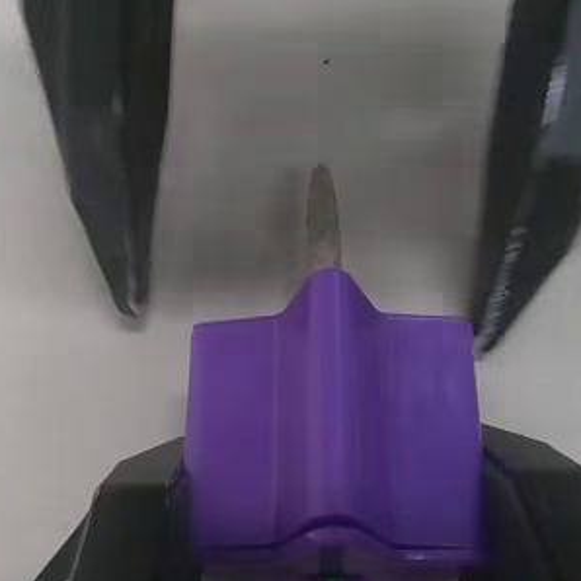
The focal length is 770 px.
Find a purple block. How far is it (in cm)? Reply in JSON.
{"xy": [330, 416], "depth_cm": 7.6}
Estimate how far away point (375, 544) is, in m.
0.074
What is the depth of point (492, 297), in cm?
10.0
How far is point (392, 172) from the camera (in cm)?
11.8
